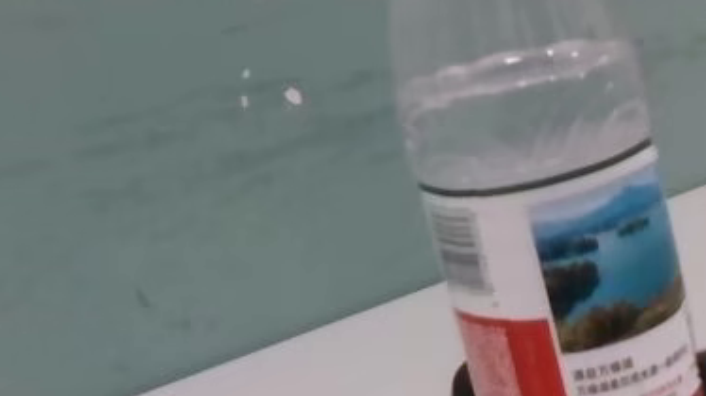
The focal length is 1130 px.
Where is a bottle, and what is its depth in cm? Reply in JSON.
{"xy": [516, 74], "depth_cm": 28.3}
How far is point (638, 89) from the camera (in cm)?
29.3
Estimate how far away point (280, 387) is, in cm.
54.2
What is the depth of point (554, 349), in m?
0.296
